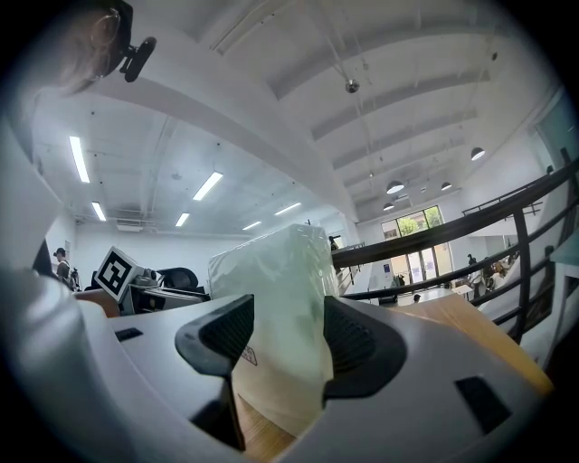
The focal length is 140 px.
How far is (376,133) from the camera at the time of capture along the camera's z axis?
299.7cm

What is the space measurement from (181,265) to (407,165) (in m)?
9.836

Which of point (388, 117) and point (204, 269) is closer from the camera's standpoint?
point (388, 117)

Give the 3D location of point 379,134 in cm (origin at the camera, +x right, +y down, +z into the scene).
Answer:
(260.9, -274.5, 302.8)

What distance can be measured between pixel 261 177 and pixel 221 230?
3827mm

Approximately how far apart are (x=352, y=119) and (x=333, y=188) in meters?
1.826

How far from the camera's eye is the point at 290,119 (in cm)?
240.6

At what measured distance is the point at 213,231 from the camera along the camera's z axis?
243.87 inches

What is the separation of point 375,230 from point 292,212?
447.1 cm

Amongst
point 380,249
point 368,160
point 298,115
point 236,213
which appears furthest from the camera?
point 236,213

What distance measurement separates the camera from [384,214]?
5.991 m

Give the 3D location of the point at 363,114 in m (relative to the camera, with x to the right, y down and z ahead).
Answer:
(1.722, -2.664, 2.366)

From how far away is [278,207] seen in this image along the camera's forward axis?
6642 mm

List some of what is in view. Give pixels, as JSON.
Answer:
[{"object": "box", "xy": [280, 326]}]

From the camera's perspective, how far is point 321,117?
2.525 meters

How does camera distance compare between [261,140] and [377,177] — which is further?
[377,177]

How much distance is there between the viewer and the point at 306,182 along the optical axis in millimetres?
2242

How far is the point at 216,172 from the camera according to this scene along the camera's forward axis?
2372mm
